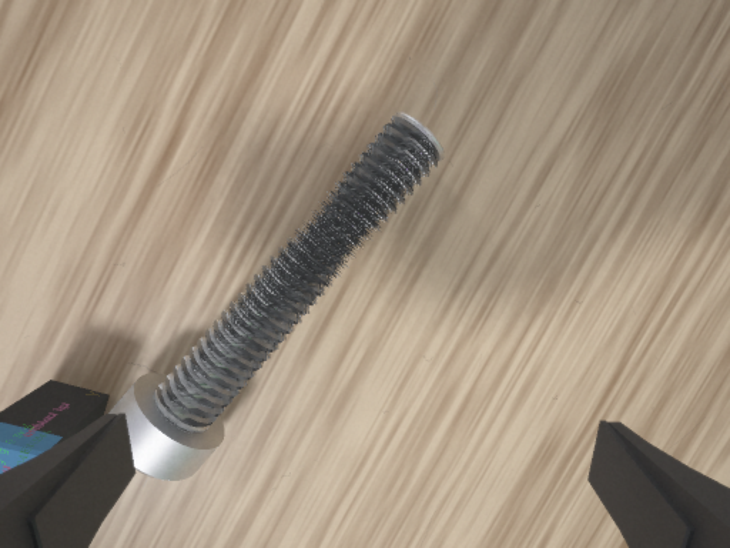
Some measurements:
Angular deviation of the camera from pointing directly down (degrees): 10°
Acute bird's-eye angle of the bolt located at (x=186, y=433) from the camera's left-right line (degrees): 48°
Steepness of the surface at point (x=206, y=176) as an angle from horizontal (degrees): 0°
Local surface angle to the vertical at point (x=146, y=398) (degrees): 1°
